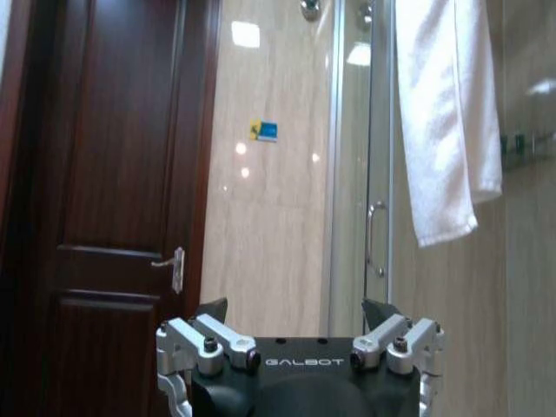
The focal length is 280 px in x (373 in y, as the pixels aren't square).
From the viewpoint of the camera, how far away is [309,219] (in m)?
1.267

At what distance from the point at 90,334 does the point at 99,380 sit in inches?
5.93

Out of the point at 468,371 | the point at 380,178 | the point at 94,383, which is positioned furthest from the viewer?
the point at 468,371

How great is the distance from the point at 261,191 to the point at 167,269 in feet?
1.623

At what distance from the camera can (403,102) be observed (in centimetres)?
60.1

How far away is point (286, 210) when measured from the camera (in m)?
1.255

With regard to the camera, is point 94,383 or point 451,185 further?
point 94,383

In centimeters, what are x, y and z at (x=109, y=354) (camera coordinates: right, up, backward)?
(-74.0, -45.9, -120.4)

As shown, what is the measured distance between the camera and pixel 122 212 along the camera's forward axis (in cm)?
126.0

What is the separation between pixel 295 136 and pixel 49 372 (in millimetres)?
1290

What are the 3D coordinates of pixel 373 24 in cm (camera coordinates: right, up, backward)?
(29.9, 45.9, -91.8)

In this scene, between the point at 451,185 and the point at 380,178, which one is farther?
the point at 380,178

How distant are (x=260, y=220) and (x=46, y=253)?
925mm

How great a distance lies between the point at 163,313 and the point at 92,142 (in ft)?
2.178

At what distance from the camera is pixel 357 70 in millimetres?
1283

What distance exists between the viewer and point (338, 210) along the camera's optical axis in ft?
4.042

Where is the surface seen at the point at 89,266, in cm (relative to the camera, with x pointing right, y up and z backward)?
(-83.6, -17.6, -122.4)

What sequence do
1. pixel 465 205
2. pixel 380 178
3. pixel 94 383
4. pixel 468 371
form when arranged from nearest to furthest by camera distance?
pixel 465 205
pixel 380 178
pixel 94 383
pixel 468 371

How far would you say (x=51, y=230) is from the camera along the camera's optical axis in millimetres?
1216

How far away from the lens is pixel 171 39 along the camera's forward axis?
135.5cm

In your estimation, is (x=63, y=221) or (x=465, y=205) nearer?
(x=465, y=205)

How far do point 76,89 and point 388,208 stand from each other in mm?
1394

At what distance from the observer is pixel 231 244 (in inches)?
47.67
